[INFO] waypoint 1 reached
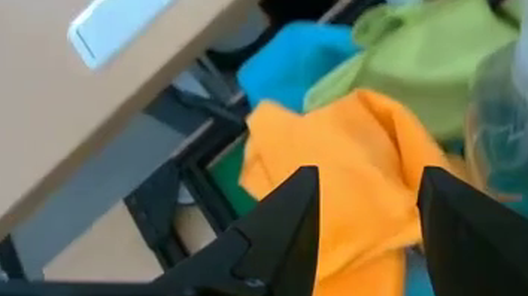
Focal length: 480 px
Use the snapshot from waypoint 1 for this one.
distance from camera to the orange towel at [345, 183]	0.300m
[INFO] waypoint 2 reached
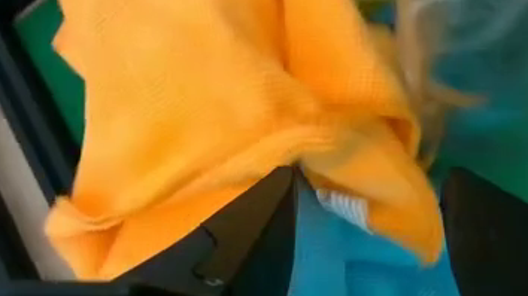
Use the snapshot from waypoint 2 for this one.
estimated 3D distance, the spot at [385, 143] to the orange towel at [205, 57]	0.063m
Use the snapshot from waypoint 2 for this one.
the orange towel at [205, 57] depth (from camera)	0.150m
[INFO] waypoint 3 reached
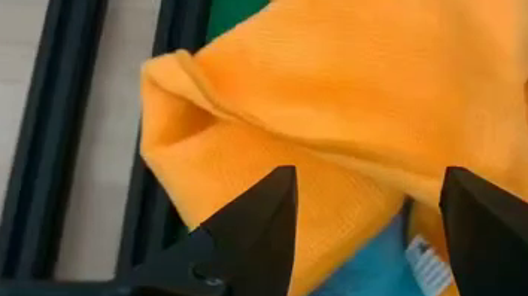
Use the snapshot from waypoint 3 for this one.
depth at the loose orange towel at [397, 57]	0.150m
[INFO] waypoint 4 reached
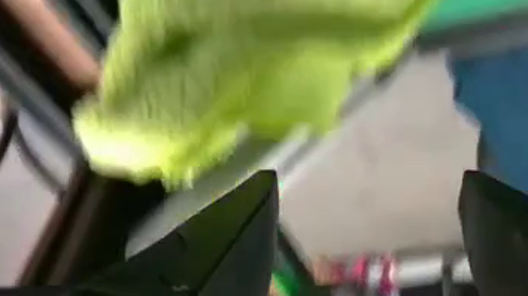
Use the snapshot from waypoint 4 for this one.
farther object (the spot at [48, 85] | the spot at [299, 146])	The spot at [48, 85]
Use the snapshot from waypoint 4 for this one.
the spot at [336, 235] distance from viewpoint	1.900m
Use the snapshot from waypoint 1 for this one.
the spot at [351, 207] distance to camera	0.299m
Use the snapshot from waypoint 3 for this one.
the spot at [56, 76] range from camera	0.239m
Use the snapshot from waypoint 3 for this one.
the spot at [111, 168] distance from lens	0.247m
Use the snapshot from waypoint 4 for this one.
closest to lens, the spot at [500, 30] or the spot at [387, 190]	The spot at [500, 30]
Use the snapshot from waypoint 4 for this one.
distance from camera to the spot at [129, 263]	0.067m
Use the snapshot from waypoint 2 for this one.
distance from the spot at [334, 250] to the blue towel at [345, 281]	0.014m
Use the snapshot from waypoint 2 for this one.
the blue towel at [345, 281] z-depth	0.196m
